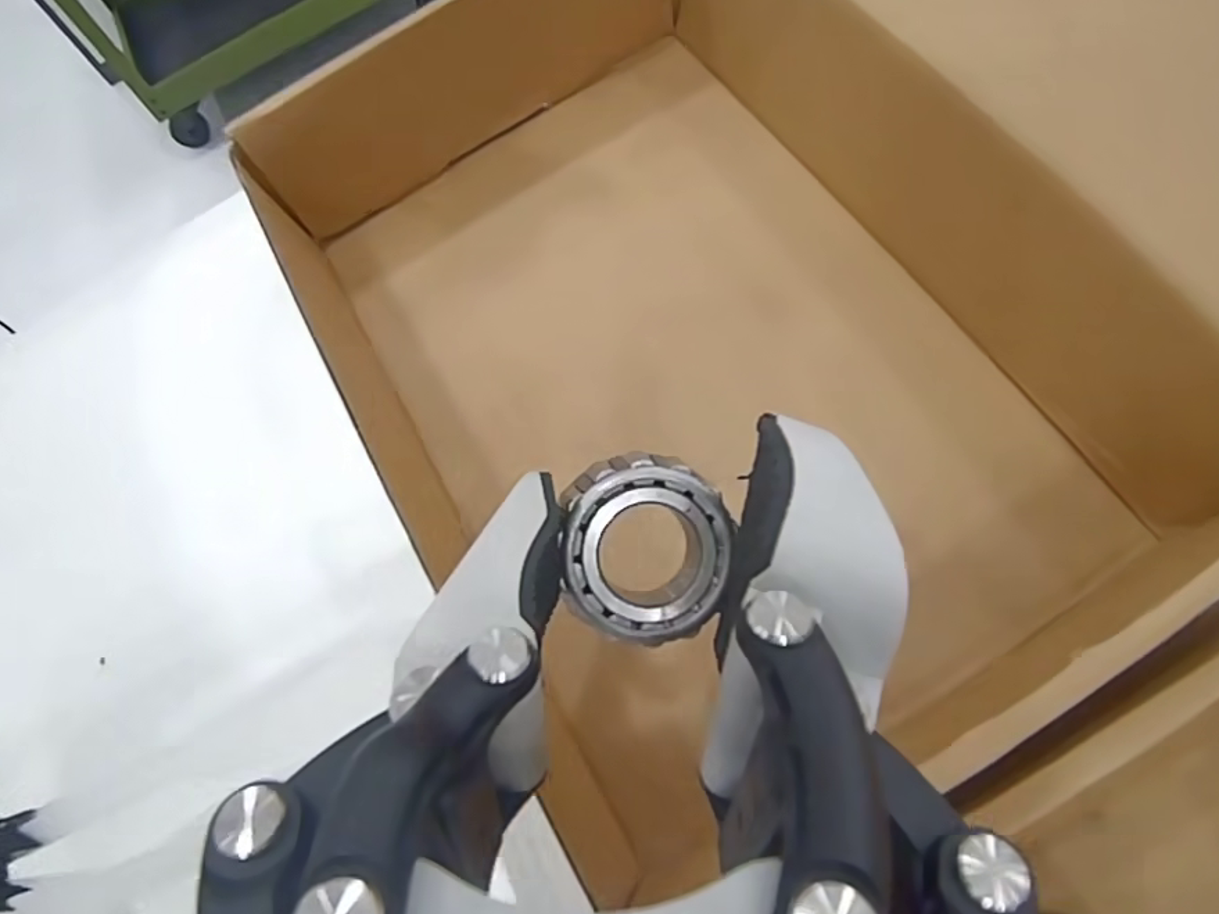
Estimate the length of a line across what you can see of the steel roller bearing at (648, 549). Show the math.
Physical span ≈ 3.4 cm
Edge pixels: (646, 455), (652, 645)
Apparent span = sqrt((652 - 646)^2 + (645 - 455)^2) = 190 px
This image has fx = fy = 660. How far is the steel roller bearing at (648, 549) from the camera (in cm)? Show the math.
Distance from the camera = focal length * physical span / apparent span = 660 * 3.4 / 190 = 11.8 cm
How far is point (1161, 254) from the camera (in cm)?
17.2
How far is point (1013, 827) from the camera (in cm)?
13.7
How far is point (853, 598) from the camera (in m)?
0.086
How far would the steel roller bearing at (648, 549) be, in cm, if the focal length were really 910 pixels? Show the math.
Distance from the camera = focal length * physical span / apparent span = 910 * 3.4 / 190 = 16.3 cm
